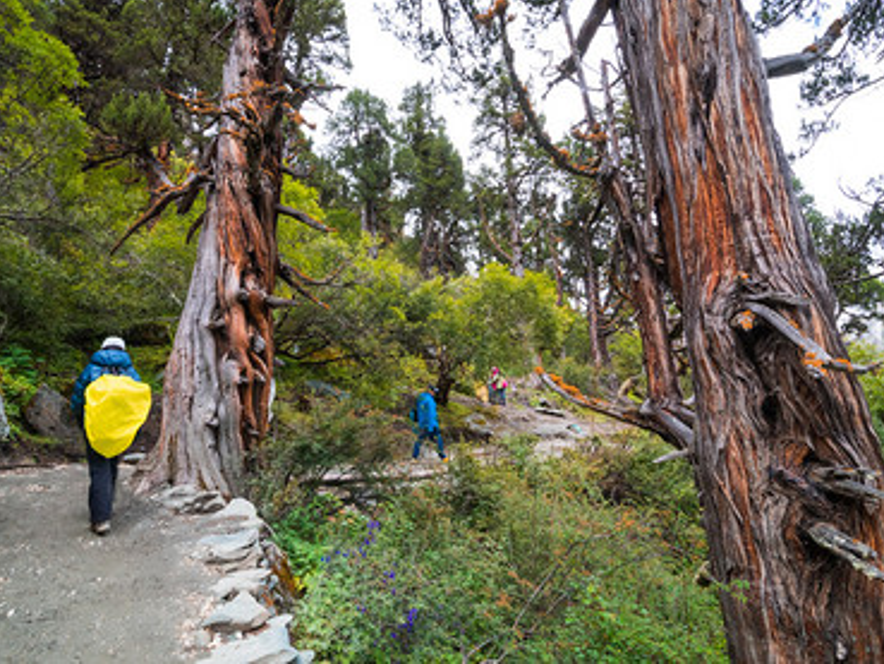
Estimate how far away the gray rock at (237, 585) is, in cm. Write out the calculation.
Opposite edges: (213, 585), (270, 579)
Real span ≈ 33.3 cm
Apparent span = sqrt((270 - 213)^2 + (585 - 579)^2) = 57 px
Focal length ≈ 470 px
Depth = focal length * real span / apparent span = 470 * 33.3 / 57 = 274.6 cm
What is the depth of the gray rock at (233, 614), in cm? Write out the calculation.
Opposite edges: (205, 628), (256, 598)
Real span ≈ 30.1 cm
Apparent span = sqrt((256 - 205)^2 + (628 - 598)^2) = 59 px
Depth = focal length * real span / apparent span = 470 * 30.1 / 59 = 239.8 cm
